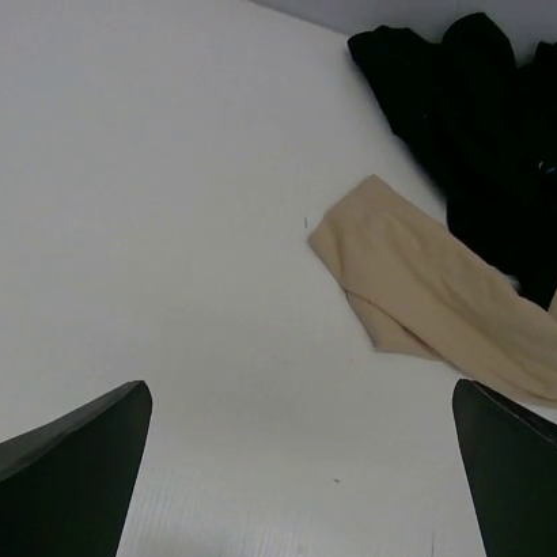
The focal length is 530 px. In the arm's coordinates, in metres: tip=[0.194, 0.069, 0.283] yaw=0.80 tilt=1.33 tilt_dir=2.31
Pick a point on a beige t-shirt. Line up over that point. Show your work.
Beige t-shirt: at (478, 319)
Where the gripper would land: (215, 510)
Error right in the picture ≈ 0.227 m
Error up in the picture ≈ 0.171 m
Picture right, in the arm's axes = (cos(yaw), sin(yaw)) = (cos(0.80), sin(0.80)) = (0.697, 0.717)
Picture up, in the arm's axes = (-sin(yaw), cos(yaw)) = (-0.717, 0.697)
Move = error right × picture right + error up × picture up = 0.227 × (0.697, 0.717) + 0.171 × (-0.717, 0.697) = (0.036, 0.282) m
Target = tip + move = (0.194, 0.069) + (0.036, 0.282) = (0.230, 0.351) m
Distance to move = √(0.036² + 0.282²) = 0.284 m
Lined up to begin with (within 0.02 m)? 0.284 ≥ 0.02, so no
